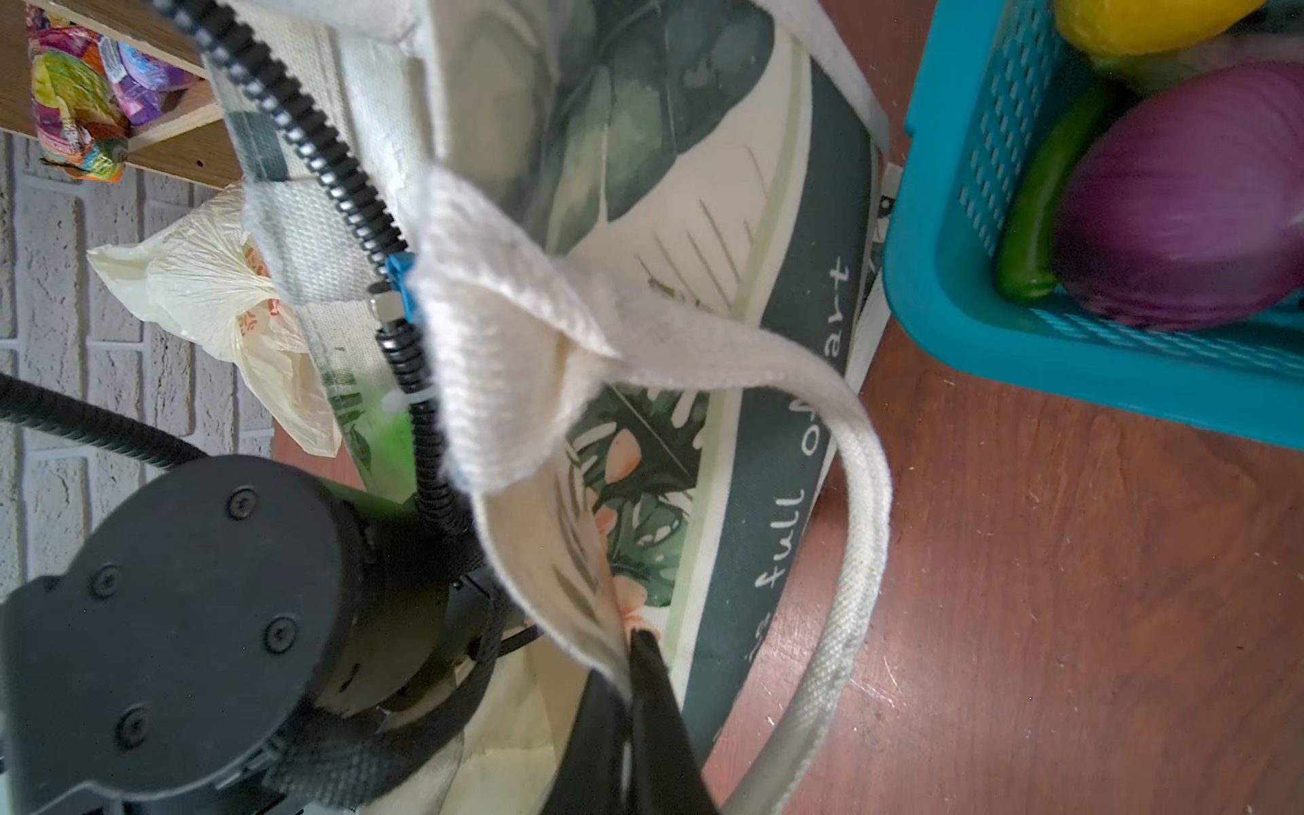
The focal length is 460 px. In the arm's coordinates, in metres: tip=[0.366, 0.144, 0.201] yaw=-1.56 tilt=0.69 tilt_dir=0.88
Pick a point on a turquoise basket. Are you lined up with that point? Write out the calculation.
Turquoise basket: pixel (971, 117)
Where the gripper would land if it went straight down: (690, 588)
Error right in the image ≈ 0.064 m
Error up in the image ≈ 0.123 m
Image right, in the arm's axes = (cos(yaw), sin(yaw)) = (cos(-1.56), sin(-1.56)) = (0.011, -1.000)
Image up, in the arm's axes = (-sin(yaw), cos(yaw)) = (1.000, 0.011)
Move = error right × image right + error up × image up = 0.064 × (0.011, -1.000) + 0.123 × (1.000, 0.011) = (0.124, -0.063) m
New position = tip + move = (0.366, 0.144) + (0.124, -0.063) = (0.490, 0.081) m
Length of the move = √(0.124² + (-0.063)²) = 0.139 m
Lined up (within 0.02 m)? 0.139 ≥ 0.02, so no
